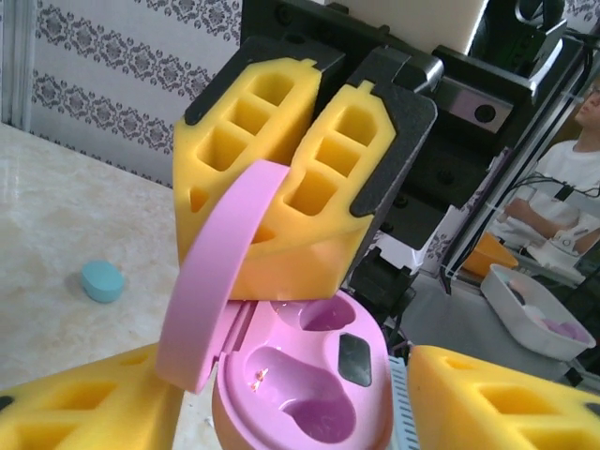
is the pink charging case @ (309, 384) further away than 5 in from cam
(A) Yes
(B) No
B
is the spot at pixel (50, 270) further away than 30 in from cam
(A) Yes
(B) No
B
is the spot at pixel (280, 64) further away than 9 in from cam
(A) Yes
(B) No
B
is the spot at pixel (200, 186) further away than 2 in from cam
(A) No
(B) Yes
B
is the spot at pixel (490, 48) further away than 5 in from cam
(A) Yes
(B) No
A
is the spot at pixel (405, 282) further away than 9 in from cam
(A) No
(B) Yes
B
